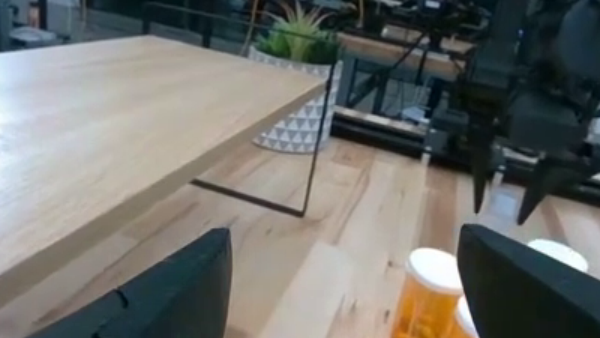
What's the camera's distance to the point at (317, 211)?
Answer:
531 mm
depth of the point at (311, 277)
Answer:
415 mm
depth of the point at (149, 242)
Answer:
418 mm
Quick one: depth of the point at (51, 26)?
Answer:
3903 mm
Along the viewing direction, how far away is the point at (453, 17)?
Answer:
2066 mm
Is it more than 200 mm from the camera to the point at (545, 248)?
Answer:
yes
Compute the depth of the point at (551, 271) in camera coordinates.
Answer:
81 mm
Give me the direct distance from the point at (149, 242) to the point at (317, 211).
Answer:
187 mm
